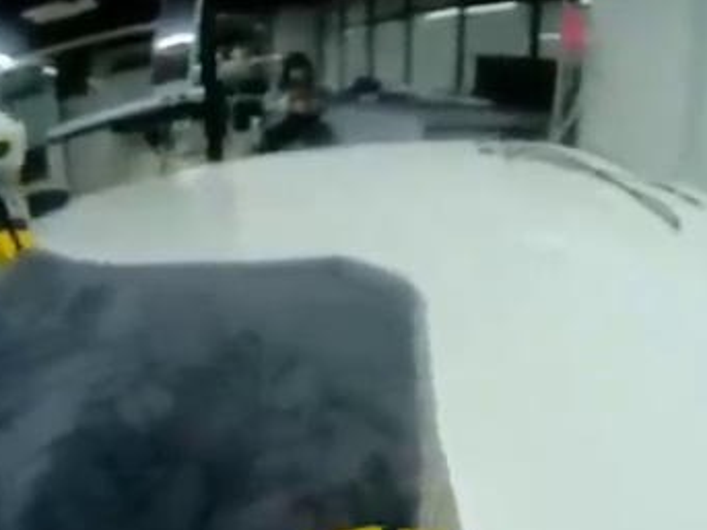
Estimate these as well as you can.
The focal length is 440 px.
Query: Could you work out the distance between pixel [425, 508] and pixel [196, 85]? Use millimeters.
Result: 705
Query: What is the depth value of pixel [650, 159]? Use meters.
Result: 2.001
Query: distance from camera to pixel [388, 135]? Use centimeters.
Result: 237.3
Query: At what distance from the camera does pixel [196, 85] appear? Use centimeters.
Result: 64.6
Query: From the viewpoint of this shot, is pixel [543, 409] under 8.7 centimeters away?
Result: No
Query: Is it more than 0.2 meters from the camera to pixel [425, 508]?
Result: No
